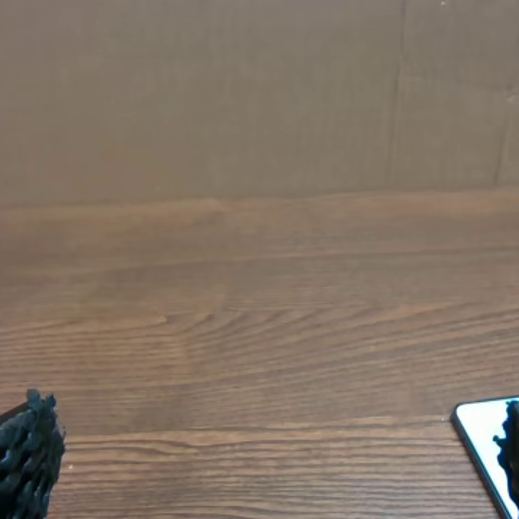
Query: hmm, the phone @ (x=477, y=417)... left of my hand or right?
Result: My answer: right.
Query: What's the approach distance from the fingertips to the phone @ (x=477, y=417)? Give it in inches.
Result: 5.9 inches from the fingertips.
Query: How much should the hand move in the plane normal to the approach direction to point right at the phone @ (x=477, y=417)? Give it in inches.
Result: You'd move 4.8 inches right and 5.7 inches down.
